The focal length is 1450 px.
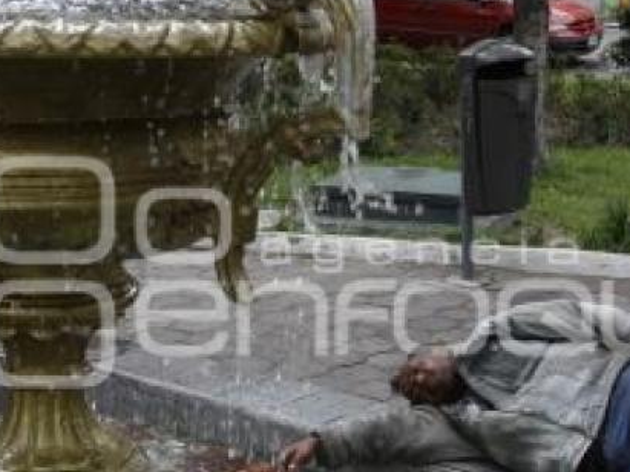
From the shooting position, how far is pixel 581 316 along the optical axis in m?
3.70

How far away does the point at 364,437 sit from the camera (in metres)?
3.79

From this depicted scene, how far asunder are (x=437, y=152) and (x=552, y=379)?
8.15 m

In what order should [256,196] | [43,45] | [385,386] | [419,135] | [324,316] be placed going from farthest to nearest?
[419,135] > [324,316] > [385,386] > [256,196] > [43,45]

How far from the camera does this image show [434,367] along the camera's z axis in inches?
153

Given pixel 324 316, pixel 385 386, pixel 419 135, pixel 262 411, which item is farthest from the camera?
pixel 419 135

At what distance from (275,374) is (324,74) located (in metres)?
3.24

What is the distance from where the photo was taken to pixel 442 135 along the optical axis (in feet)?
40.3

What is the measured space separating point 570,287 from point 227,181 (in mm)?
4753

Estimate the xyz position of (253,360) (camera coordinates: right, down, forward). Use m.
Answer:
(-0.25, 0.51, 5.85)

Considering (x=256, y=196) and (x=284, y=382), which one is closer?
(x=256, y=196)

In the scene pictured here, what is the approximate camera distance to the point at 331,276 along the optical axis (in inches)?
296

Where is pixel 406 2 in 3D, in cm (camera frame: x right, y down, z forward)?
(130, -330, 2058)

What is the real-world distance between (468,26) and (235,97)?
1738 centimetres

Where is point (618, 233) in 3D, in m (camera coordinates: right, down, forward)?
(1.63, -0.01, 7.81)

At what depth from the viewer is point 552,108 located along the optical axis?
12812mm

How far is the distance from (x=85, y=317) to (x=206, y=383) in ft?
6.34

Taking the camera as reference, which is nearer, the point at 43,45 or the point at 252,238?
the point at 43,45

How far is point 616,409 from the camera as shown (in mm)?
3537

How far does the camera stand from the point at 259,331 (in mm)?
6333

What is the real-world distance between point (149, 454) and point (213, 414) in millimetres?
1365

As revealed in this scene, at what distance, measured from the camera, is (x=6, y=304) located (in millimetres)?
2607

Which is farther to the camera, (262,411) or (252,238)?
(262,411)
